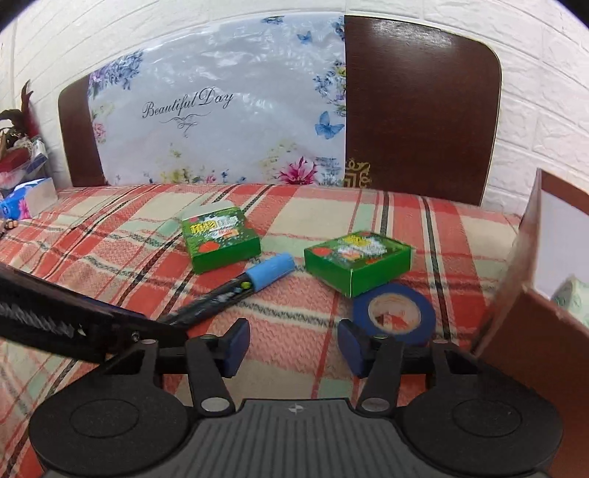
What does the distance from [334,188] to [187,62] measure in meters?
0.269

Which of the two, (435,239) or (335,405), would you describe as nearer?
(335,405)

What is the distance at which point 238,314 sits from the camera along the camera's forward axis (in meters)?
0.174

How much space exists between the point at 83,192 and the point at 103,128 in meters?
0.130

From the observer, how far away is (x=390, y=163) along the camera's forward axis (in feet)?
1.024

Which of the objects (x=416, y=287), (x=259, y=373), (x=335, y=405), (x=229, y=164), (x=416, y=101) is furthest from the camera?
(x=229, y=164)

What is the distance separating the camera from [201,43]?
0.262 metres

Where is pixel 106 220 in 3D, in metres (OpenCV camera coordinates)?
(-0.240, -0.049, 0.288)

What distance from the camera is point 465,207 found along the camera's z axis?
28.4 cm

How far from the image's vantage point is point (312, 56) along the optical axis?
0.839 ft

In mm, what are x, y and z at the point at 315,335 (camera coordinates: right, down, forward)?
(13, 46, 161)

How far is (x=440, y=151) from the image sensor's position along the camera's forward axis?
286 mm

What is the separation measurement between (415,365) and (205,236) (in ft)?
0.620

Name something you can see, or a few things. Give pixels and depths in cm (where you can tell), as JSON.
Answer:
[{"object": "tissue pack", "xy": [28, 200]}, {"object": "floral plastic cover", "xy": [221, 118], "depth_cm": 32.2}, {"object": "boxes", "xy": [221, 239], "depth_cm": 21.4}, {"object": "marker", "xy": [236, 291], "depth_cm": 17.9}, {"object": "dark wooden headboard", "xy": [420, 110], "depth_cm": 26.5}, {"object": "tape roll", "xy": [394, 311], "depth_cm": 15.6}]

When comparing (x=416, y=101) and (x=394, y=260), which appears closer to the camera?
(x=394, y=260)

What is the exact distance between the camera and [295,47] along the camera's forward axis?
0.827 feet

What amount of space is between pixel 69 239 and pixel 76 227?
3.1 cm

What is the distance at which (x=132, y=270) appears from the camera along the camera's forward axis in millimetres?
211
